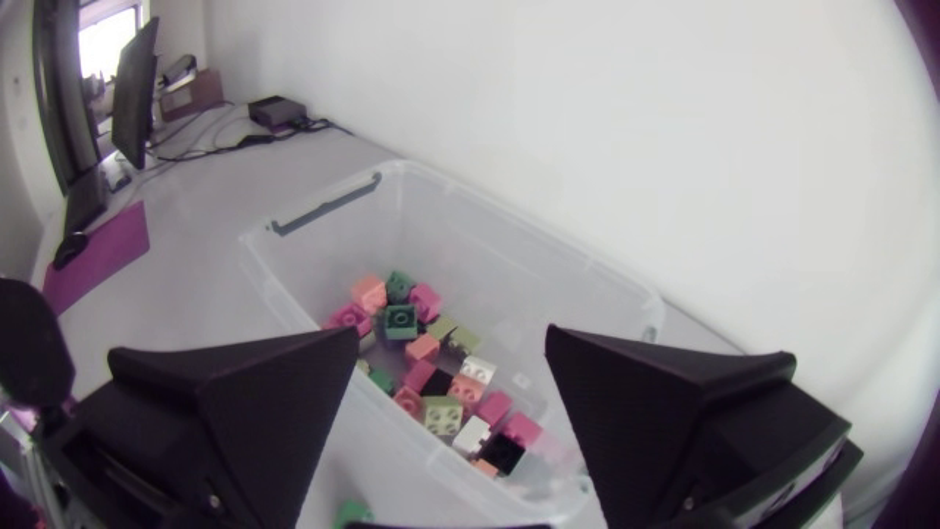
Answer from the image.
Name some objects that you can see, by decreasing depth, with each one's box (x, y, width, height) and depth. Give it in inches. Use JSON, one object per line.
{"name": "light green toy block", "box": [426, 314, 32, 28], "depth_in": 14.0}
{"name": "pink toy block", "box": [408, 284, 34, 39], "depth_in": 13.8}
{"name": "light green toy block", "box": [446, 326, 36, 33], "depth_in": 13.5}
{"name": "pink toy block", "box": [325, 303, 47, 35], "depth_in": 13.4}
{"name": "pink toy block", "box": [351, 275, 37, 41], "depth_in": 13.2}
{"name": "pink toy block", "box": [405, 334, 36, 30], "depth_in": 13.0}
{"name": "clear plastic bin", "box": [241, 162, 423, 361], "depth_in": 11.9}
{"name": "pink toy block", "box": [402, 360, 34, 34], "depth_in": 11.8}
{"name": "pink toy block", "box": [448, 375, 37, 42], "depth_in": 11.7}
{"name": "pink toy block", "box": [476, 391, 37, 35], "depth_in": 11.3}
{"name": "pink toy block", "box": [394, 386, 29, 34], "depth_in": 11.2}
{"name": "pink toy block", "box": [501, 413, 41, 35], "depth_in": 10.6}
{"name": "light green toy block", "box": [423, 395, 40, 40], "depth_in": 10.3}

